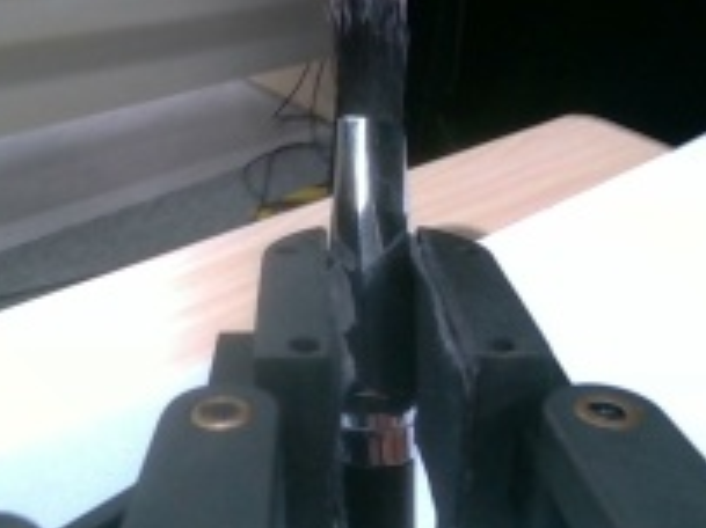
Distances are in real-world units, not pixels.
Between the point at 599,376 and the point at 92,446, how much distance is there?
0.672ft

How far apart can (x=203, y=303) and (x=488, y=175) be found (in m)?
0.234

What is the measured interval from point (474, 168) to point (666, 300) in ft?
0.584

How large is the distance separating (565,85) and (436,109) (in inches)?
11.99

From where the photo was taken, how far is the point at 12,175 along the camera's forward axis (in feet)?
5.573

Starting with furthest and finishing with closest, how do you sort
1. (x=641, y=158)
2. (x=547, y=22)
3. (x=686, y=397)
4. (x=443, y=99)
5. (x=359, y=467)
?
(x=443, y=99), (x=547, y=22), (x=641, y=158), (x=686, y=397), (x=359, y=467)

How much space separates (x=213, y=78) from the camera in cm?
164.8

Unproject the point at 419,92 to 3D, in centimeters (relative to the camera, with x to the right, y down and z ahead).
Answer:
(12.5, -33.1, 145.4)

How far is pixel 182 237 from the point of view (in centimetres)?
162.5

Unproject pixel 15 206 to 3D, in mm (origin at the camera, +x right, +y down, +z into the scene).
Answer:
(-738, -125, 1597)

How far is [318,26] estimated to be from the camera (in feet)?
5.923

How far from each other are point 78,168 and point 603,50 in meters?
1.197

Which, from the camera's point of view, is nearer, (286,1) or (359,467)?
(359,467)

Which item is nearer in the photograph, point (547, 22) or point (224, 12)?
point (547, 22)

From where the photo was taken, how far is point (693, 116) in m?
1.091

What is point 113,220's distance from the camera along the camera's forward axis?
1641 mm

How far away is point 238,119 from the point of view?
210.4cm

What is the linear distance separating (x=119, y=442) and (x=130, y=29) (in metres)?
1.326

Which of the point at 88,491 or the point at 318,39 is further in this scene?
the point at 318,39

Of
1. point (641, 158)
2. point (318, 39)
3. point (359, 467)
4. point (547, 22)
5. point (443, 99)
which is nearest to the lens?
point (359, 467)

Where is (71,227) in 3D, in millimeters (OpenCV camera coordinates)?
(-613, -79, 1601)

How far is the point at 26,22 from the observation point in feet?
4.150

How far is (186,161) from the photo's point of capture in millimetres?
1872
